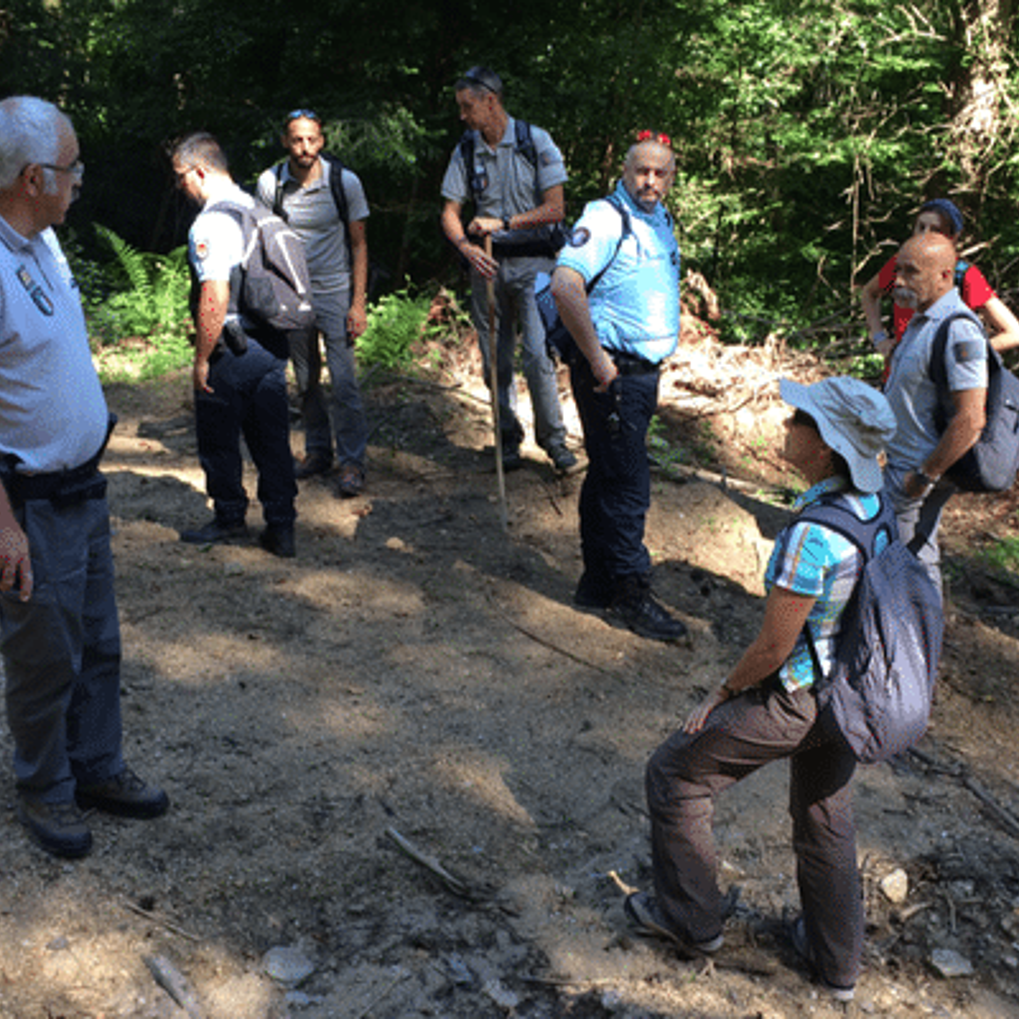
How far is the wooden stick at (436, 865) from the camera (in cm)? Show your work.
Endpoints: (384, 831), (479, 901)
True size ≈ 39.8 cm
Apparent size = √((479 - 384)² + (901 - 831)²) = 118 px
Focal length ≈ 1120 px
Distance = focal length · true size / apparent size = 1120 · 39.8 / 118 = 377.8 cm
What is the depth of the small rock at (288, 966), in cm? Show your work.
Endpoints: (261, 966), (314, 966)
True size ≈ 16.1 cm
Apparent size = 314 - 261 = 53 px
Distance = focal length · true size / apparent size = 1120 · 16.1 / 53 = 340.2 cm
